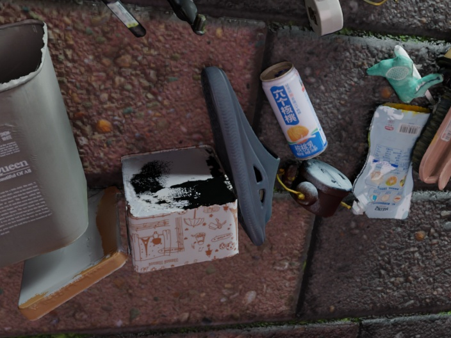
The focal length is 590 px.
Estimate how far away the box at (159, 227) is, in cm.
73.6
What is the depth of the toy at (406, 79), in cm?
86.5
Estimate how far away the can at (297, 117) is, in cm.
82.2
